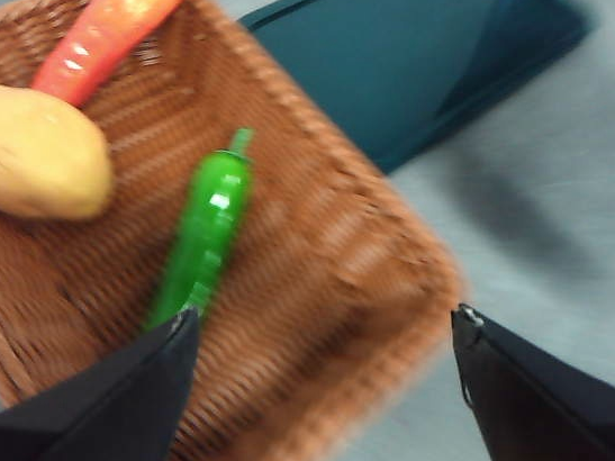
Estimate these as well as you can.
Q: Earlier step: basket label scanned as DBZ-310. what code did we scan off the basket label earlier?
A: The basket label scanned as DBZ-310.
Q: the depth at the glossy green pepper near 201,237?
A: I'd say 27.5 cm.
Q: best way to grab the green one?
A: Close the jaws across its narrow width around the middle and grip gently, since the surface looks slick.
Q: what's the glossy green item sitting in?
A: It's lying in the brown woven basket.
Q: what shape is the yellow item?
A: rounded, roughly oval
